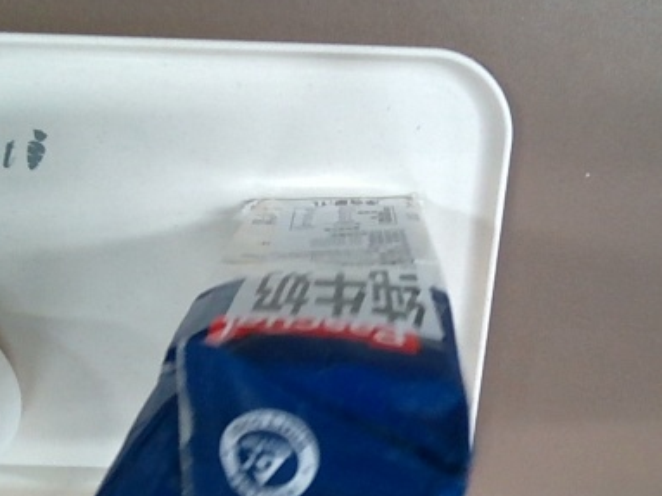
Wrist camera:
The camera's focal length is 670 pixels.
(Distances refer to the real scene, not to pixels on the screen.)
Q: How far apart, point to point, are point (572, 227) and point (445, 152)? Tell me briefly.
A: Roughly 6.8cm in a straight line.
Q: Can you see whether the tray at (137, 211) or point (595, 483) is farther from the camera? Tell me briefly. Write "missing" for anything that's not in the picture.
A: I'd go with point (595, 483).
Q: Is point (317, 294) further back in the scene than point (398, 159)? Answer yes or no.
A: no
